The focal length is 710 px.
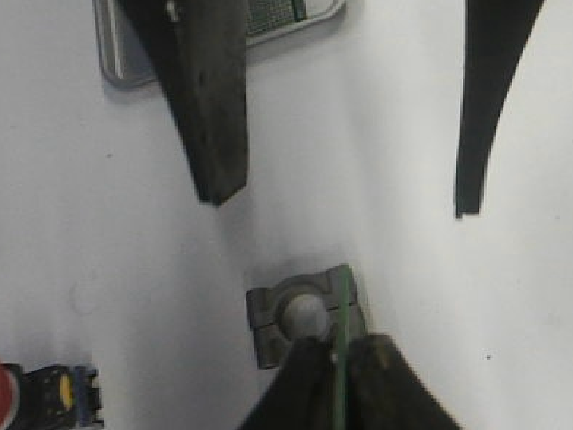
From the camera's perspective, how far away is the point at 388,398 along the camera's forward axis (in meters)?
0.094

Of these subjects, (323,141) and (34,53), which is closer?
(323,141)

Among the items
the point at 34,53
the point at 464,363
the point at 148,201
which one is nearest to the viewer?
the point at 464,363

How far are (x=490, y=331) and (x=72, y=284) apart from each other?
217 millimetres

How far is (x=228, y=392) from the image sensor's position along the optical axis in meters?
0.344

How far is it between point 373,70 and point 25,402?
22.6 cm

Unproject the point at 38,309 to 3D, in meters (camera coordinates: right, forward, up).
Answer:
(-0.130, 0.390, -0.050)

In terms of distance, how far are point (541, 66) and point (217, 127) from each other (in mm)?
216

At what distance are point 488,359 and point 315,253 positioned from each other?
0.315 feet

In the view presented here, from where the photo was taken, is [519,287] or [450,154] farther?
[450,154]

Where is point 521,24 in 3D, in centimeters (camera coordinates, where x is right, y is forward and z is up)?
(5.0, 15.0, 4.0)

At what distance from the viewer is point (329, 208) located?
1.165ft

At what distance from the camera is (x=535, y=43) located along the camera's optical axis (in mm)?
345

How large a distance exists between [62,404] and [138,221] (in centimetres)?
10.3

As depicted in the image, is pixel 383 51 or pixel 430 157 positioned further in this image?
pixel 383 51

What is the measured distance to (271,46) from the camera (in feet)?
1.290

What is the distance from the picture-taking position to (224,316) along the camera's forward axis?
1.168 feet

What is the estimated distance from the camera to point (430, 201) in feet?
1.114

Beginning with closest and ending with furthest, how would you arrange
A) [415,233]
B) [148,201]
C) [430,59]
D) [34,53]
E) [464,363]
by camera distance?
[464,363] → [415,233] → [430,59] → [148,201] → [34,53]

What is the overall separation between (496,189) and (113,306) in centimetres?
20.1

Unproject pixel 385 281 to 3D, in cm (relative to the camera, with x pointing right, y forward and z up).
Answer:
(4.7, 33.5, -3.1)

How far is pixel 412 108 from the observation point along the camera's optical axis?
0.356 meters

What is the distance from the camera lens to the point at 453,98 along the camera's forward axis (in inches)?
13.81
